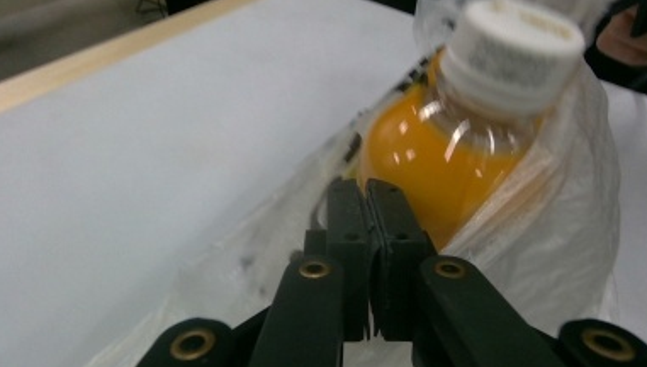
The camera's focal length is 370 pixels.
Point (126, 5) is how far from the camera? 167.4 cm
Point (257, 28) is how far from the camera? 41.9 cm
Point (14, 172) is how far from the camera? 24.2 cm
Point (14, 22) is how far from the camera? 138.8 cm
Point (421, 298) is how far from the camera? 6.7 cm
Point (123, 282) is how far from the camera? 20.4 cm
